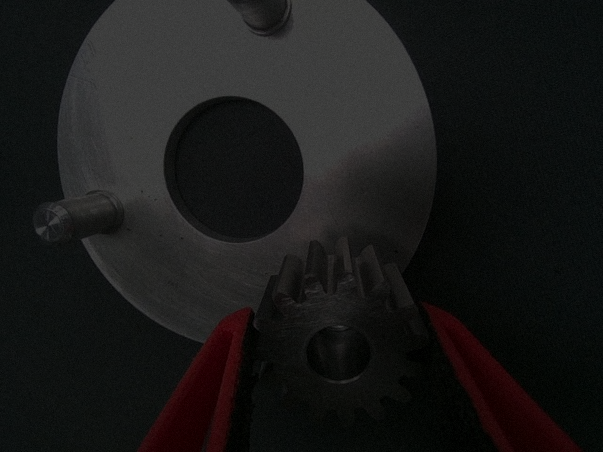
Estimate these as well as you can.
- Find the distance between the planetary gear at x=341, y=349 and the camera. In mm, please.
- about 90 millimetres
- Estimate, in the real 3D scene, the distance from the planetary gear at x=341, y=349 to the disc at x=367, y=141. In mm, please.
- about 66 millimetres
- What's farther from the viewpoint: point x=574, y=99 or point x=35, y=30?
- point x=35, y=30
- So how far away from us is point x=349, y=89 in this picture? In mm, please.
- about 115 millimetres
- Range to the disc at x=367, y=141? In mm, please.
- about 118 millimetres
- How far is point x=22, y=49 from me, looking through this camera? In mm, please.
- about 135 millimetres
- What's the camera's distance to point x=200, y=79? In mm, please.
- about 122 millimetres
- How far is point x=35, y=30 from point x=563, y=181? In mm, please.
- about 195 millimetres
